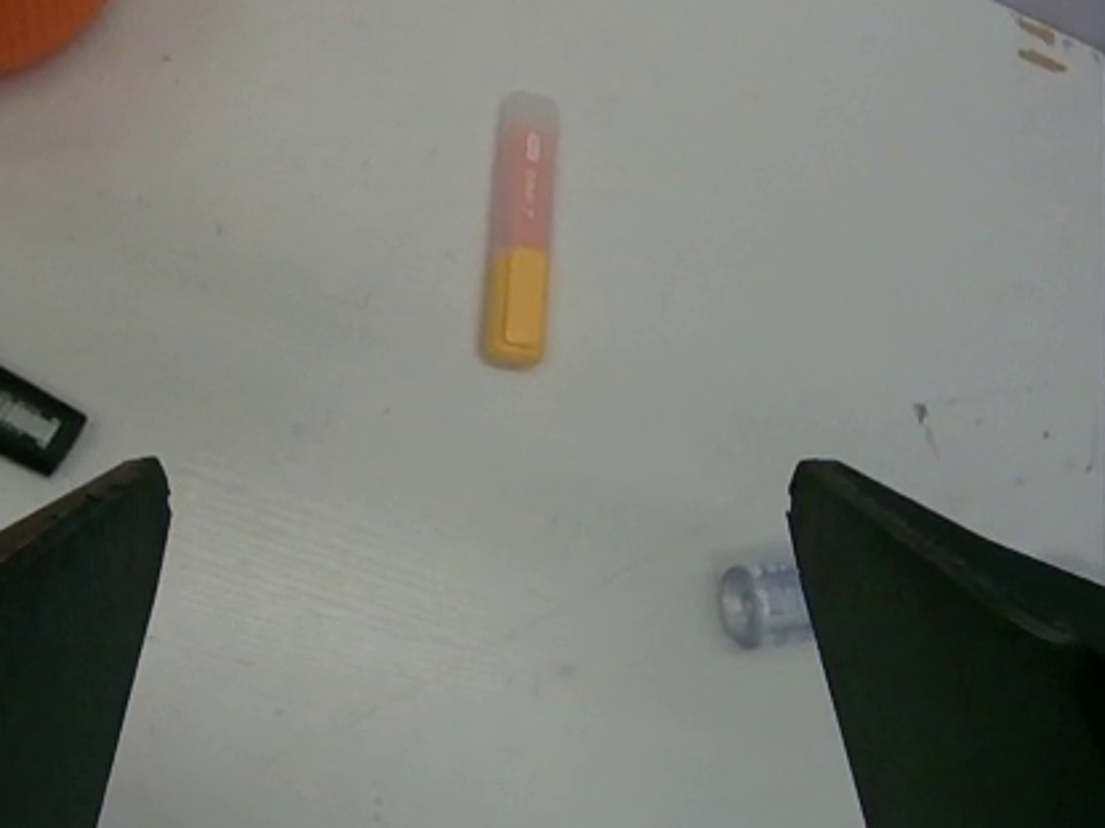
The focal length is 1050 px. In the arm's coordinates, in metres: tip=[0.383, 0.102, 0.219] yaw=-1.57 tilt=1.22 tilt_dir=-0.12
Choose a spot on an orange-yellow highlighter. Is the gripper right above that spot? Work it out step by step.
Orange-yellow highlighter: at (523, 264)
Going straight down, the gripper lands at: (283, 622)
Error right in the image ≈ 0.084 m
Error up in the image ≈ 0.135 m
Image right, in the arm's axes = (cos(yaw), sin(yaw)) = (cos(-1.57), sin(-1.57)) = (0.001, -1.000)
Image up, in the arm's axes = (-sin(yaw), cos(yaw)) = (1.000, 0.001)
Move = error right · image right + error up · image up = 0.084 · (0.001, -1.000) + 0.135 · (1.000, 0.001) = (0.135, -0.084) m
Goal = tip + move = (0.383, 0.102) + (0.135, -0.084) = (0.518, 0.018) m
Distance to move = √(0.135² + (-0.084)²) = 0.159 m
Lined up (within 0.02 m)? 0.159 ≥ 0.02, so no
